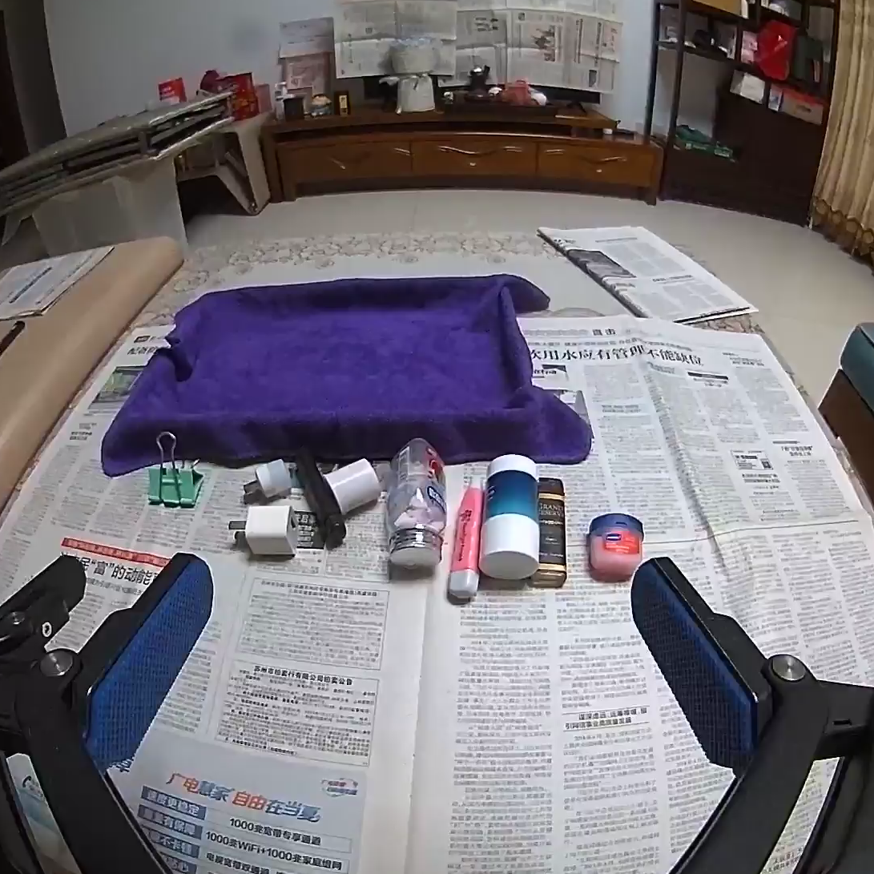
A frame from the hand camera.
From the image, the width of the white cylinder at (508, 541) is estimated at 3.1 cm.
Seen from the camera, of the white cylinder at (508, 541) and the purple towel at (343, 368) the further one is the purple towel.
